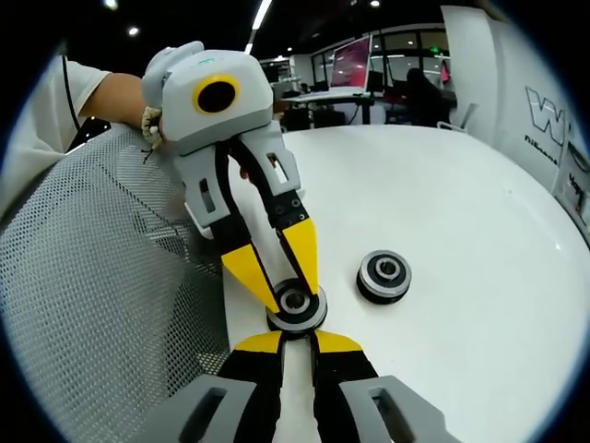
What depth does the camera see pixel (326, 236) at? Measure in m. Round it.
0.19 metres.
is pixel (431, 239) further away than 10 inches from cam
No.
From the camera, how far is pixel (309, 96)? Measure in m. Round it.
0.55 metres.
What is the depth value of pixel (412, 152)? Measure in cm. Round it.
36 centimetres.
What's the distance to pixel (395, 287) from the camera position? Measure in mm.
122 millimetres.
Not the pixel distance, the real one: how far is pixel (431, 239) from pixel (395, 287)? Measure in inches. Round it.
4 inches.
